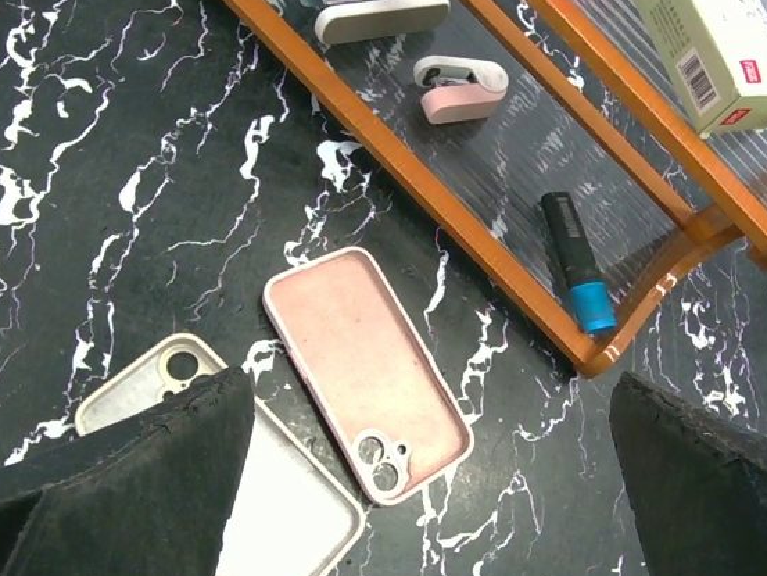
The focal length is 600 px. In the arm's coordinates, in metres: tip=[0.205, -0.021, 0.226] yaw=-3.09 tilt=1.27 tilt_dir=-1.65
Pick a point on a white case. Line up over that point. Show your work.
White case: pixel (280, 517)
Going straight down, the gripper lands at: (292, 472)
Offset right in the image ~ -0.003 m
Offset up in the image ~ -0.024 m
Image right, in the arm's axes = (cos(yaw), sin(yaw)) = (cos(-3.09), sin(-3.09)) = (-0.999, -0.052)
Image up, in the arm's axes = (-sin(yaw), cos(yaw)) = (0.052, -0.999)
Move = offset right * image right + offset up * image up = -0.003 * (-0.999, -0.052) + (-0.024) * (0.052, -0.999) = (0.002, 0.024) m
New position = tip + move = (0.205, -0.021) + (0.002, 0.024) = (0.207, 0.003) m
Length of the move = sqrt(0.002**2 + 0.024**2) = 0.024 m
Lined up to begin with (within 0.02 m)? 0.024 >= 0.02, so no
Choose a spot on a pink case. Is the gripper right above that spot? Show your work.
Pink case: pixel (366, 369)
Going straight down, the gripper lands at: (292, 472)
Offset right in the image ~ 0.039 m
Offset up in the image ~ 0.061 m
Image right, in the arm's axes = (cos(yaw), sin(yaw)) = (cos(-3.09), sin(-3.09)) = (-0.999, -0.052)
Image up, in the arm's axes = (-sin(yaw), cos(yaw)) = (0.052, -0.999)
Move = offset right * image right + offset up * image up = 0.039 * (-0.999, -0.052) + 0.061 * (0.052, -0.999) = (-0.036, -0.063) m
New position = tip + move = (0.205, -0.021) + (-0.036, -0.063) = (0.169, -0.084) m
Length of the move = sqrt((-0.036)**2 + (-0.063)**2) = 0.073 m
Lined up (within 0.02 m)? 0.073 >= 0.02, so no
